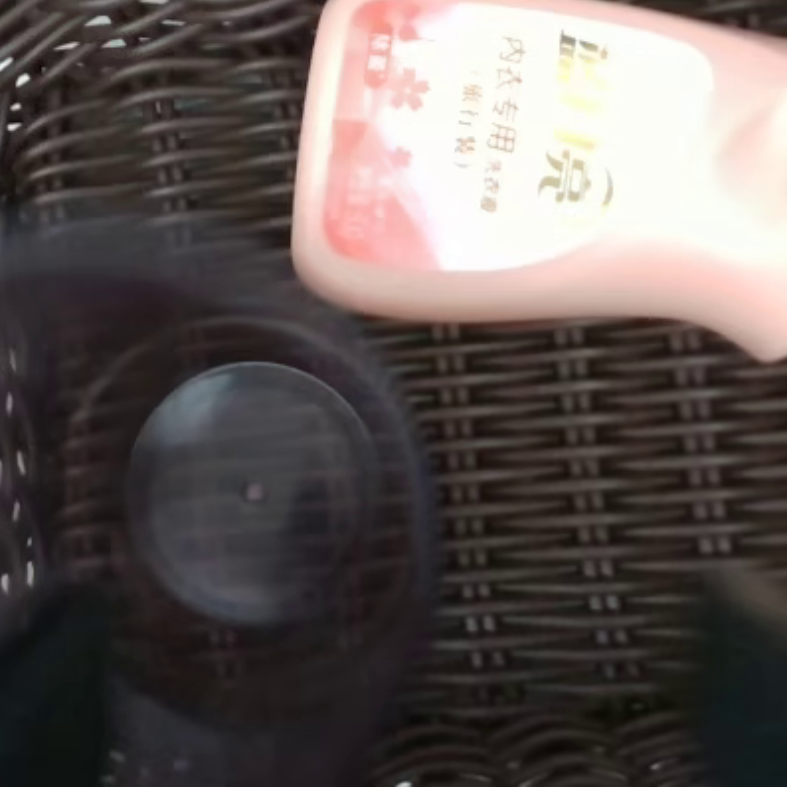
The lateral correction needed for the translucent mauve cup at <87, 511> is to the left.
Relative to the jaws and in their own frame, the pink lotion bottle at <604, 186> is 1.2 inches to the right, 1.0 inches up and 2.5 inches forward.
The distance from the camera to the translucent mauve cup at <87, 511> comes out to 8.4 inches.
